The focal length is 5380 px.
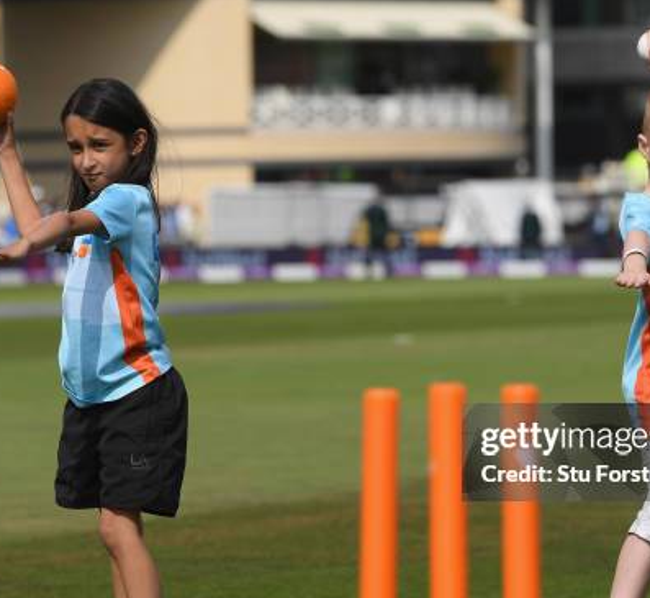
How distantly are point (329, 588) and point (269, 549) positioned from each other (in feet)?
8.77

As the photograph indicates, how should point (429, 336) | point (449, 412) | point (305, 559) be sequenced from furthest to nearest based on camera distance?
point (429, 336)
point (305, 559)
point (449, 412)

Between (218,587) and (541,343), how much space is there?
3418 centimetres

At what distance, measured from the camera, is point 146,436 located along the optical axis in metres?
15.7

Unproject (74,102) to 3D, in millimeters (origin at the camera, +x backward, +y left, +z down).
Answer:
(-15741, 733, -575)

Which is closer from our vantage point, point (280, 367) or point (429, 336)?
point (280, 367)

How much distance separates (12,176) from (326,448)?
18225 mm

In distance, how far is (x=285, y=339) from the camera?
5857cm

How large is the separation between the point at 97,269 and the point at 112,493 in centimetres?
66

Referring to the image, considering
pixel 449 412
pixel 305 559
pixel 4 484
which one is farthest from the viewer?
pixel 4 484

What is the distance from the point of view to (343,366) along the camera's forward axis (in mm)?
49126

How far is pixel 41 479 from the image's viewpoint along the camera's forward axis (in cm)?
3014

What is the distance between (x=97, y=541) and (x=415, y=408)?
49.5 feet

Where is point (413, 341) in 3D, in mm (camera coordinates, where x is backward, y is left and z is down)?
(-57025, -938, 451)

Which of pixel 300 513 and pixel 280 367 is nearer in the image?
pixel 300 513

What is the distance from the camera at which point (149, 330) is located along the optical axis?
1583 cm

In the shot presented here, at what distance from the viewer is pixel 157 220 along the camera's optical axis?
1576 cm

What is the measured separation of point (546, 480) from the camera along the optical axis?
12.7m

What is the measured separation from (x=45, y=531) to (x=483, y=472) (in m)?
13.2

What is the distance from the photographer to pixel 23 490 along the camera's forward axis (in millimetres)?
28984

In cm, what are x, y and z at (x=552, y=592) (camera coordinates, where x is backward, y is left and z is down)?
(-2093, -89, 114)

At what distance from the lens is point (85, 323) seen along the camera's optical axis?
1569 cm
